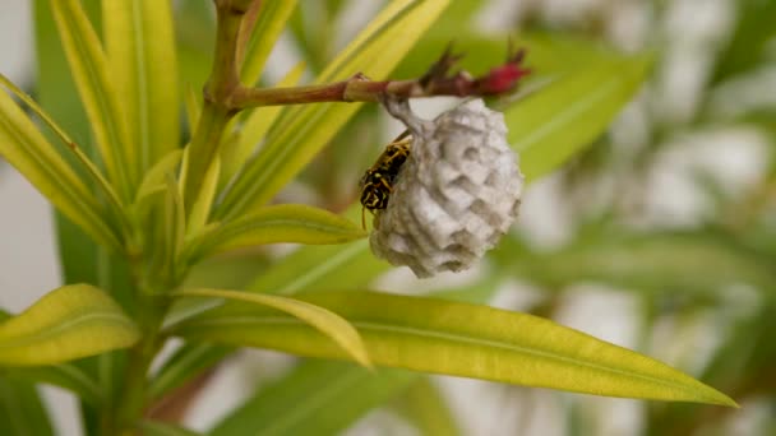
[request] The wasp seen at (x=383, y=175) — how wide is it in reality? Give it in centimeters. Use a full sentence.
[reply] The wasp seen at (x=383, y=175) has a width of 0.5 cm.
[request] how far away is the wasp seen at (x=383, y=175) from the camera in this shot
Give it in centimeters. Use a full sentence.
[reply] The distance from the camera to the wasp seen at (x=383, y=175) is 23.0 cm.
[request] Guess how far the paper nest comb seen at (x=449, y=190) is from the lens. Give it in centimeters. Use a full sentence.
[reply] Relative to the camera, the paper nest comb seen at (x=449, y=190) sits at a depth of 20.4 cm.
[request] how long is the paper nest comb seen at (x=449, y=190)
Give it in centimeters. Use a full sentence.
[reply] End to end, the paper nest comb seen at (x=449, y=190) spans about 3.1 cm.
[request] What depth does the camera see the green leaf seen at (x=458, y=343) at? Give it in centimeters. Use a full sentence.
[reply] The photo places the green leaf seen at (x=458, y=343) at a depth of 23.3 cm.
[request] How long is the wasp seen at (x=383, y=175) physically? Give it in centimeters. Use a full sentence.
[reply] The physical length of the wasp seen at (x=383, y=175) comes to roughly 2.0 cm.
